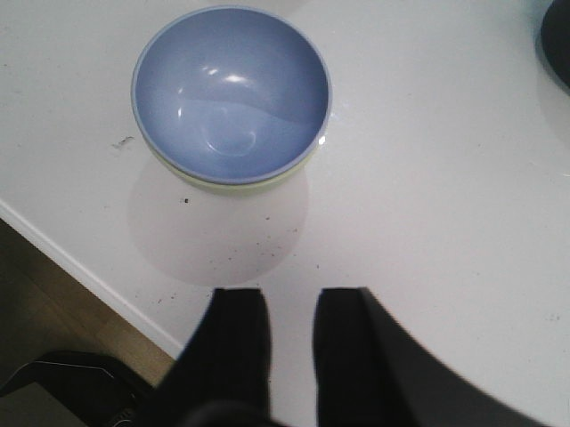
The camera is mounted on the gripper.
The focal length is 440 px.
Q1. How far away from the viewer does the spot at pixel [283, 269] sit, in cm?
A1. From the viewpoint of this photo, the spot at pixel [283, 269] is 32.5 cm away.

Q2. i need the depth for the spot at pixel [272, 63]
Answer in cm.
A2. The depth of the spot at pixel [272, 63] is 34.4 cm.

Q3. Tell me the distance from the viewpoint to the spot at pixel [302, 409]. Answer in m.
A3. The distance between the lens and the spot at pixel [302, 409] is 0.288 m.

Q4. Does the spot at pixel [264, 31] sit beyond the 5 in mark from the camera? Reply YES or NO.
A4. YES

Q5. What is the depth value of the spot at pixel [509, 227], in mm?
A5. The spot at pixel [509, 227] lies at roughly 350 mm from the camera.

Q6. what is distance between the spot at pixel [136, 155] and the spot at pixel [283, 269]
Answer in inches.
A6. A string stretched from the spot at pixel [136, 155] to the spot at pixel [283, 269] would measure 6.0 in.

